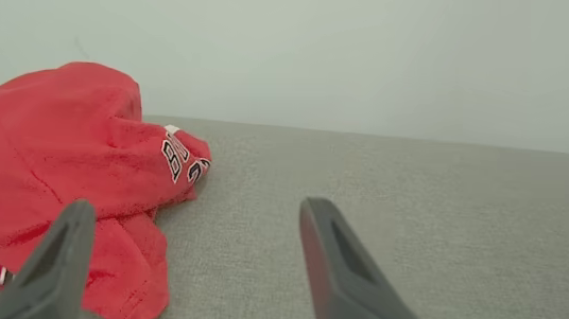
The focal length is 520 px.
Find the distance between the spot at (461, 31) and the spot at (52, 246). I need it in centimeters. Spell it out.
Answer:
sixty-two centimetres
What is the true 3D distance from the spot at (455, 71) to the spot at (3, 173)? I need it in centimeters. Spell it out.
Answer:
fifty-four centimetres
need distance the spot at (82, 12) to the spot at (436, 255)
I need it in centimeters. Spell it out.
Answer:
fifty-two centimetres
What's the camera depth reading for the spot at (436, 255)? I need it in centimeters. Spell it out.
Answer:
thirty-four centimetres
